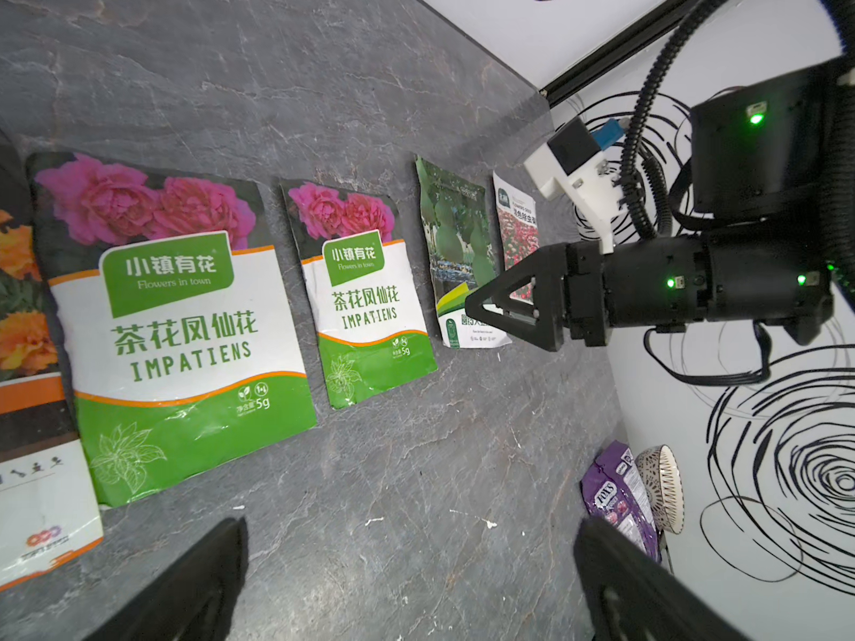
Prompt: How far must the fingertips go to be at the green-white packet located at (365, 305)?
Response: 7.2 in

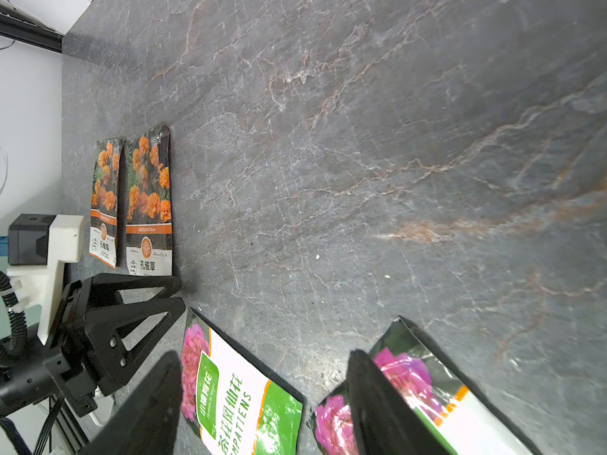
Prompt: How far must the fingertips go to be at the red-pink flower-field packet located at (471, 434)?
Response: 4.8 in

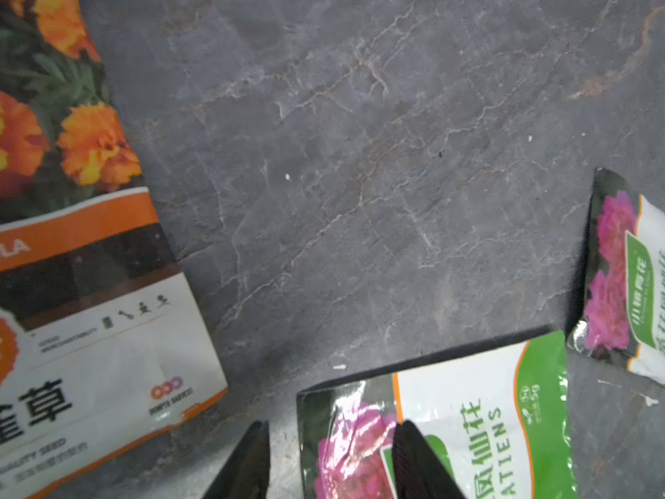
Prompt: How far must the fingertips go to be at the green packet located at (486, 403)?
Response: 4.0 in

